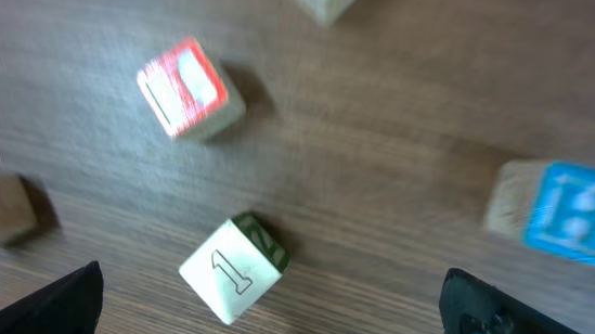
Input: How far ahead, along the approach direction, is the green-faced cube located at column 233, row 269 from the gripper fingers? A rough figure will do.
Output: roughly 0.03 metres
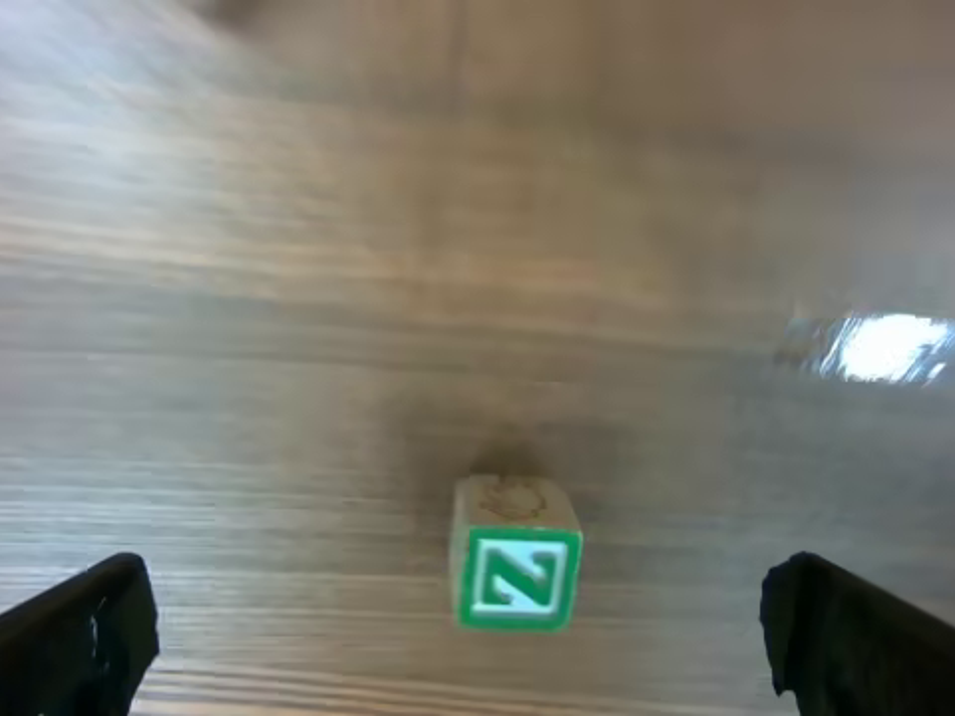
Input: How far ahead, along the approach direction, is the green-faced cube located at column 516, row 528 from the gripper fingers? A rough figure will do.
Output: roughly 0.06 metres
